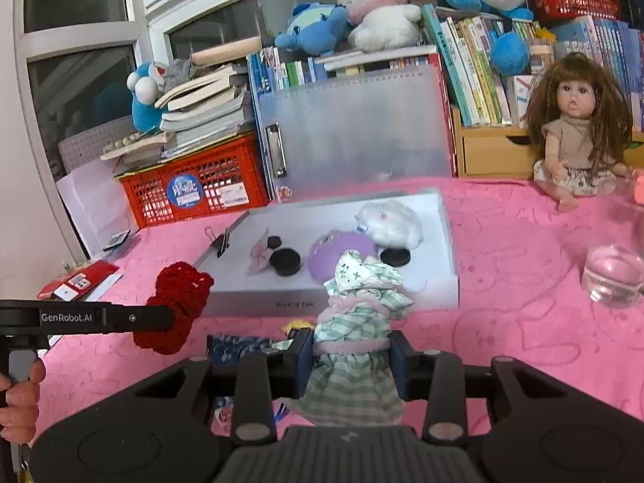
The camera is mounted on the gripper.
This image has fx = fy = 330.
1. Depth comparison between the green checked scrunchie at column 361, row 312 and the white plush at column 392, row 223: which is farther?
white plush
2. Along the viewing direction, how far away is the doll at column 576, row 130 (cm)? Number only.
39.5
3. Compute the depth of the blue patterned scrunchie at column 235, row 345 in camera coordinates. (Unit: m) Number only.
0.232
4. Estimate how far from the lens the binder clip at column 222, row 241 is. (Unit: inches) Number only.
16.6
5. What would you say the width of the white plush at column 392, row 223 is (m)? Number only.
0.079
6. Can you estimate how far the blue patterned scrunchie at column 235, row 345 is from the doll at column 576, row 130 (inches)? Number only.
21.0
